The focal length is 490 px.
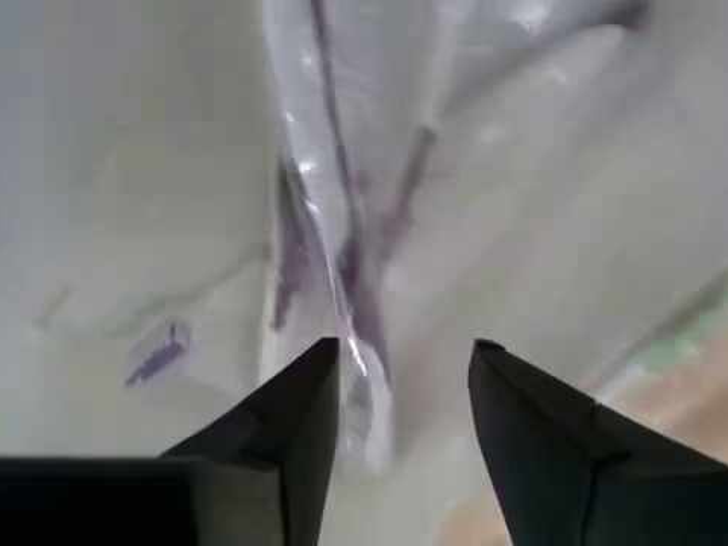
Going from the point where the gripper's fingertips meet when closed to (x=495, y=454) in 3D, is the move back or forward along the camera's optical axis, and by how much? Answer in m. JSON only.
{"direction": "back", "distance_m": 0.021}

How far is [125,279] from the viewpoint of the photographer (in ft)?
0.510

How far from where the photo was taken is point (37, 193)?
0.469 feet

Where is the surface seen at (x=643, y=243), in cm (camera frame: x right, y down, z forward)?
(9.3, -1.0, 16.3)

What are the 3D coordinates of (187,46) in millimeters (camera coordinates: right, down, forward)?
(-45, -58, 124)

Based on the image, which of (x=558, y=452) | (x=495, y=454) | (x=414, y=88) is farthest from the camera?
(x=414, y=88)

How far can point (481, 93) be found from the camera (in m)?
0.132

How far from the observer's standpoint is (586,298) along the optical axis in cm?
17.5

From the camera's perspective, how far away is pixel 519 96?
0.133m

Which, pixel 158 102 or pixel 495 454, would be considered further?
pixel 158 102

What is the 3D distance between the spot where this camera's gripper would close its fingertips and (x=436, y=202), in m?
0.058

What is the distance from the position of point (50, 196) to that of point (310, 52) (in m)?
0.088

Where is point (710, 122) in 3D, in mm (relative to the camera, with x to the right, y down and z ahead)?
(100, -43, 141)

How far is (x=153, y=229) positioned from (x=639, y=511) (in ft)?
0.460

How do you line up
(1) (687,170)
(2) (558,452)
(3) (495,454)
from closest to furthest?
1. (2) (558,452)
2. (3) (495,454)
3. (1) (687,170)

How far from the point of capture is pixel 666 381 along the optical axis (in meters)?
0.201

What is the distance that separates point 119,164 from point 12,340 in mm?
83

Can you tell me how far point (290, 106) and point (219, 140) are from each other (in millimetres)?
23

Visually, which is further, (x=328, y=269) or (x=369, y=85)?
(x=328, y=269)

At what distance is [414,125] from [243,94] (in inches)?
1.83

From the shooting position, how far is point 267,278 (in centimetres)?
15.6

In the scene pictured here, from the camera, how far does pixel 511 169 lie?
0.474 ft

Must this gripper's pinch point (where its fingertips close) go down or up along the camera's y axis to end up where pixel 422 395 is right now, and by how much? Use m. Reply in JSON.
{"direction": "down", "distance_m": 0.030}

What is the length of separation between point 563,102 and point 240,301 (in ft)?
0.370

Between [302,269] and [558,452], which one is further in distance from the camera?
[302,269]

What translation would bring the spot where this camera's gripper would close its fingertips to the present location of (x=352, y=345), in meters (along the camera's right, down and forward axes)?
(-0.014, 0.007, 0.065)

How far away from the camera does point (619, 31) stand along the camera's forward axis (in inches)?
4.95
